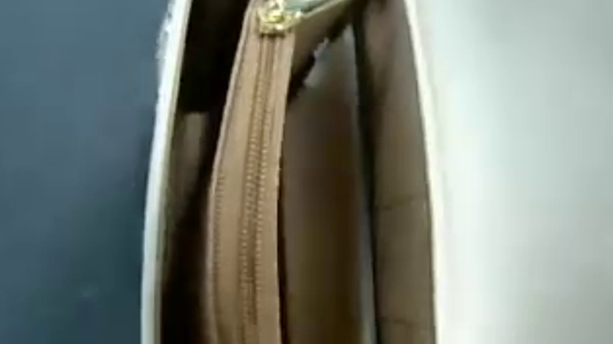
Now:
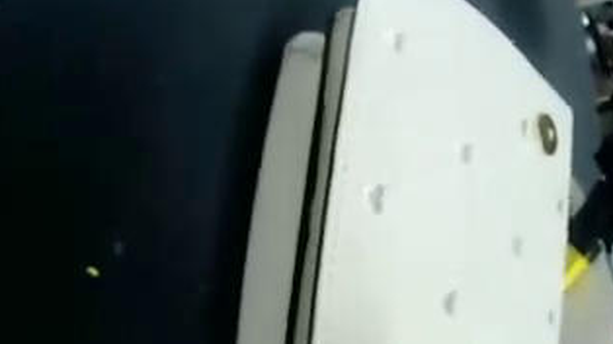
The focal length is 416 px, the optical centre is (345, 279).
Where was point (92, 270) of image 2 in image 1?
out of view
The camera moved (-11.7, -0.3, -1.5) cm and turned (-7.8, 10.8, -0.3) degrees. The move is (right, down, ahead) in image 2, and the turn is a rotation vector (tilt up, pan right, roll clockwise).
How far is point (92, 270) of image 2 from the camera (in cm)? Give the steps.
Match in image 1: out of view, so can't triangulate
Estimated depth: about 10.6 cm
